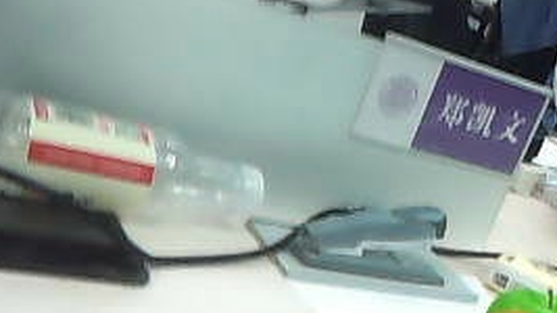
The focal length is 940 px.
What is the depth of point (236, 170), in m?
0.713
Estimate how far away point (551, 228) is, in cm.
111.0
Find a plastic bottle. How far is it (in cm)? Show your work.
Location: (122, 163)
Edge pixels: (109, 210), (136, 122)
Size in pixels = sqrt((136 - 109)^2 + (210 - 122)^2) = 92 px
True size: about 6.3 cm
Distance from the camera = focal length * true size / size in pixels = 940 * 6.3 / 92 = 64.4 cm
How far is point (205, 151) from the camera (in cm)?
73.0
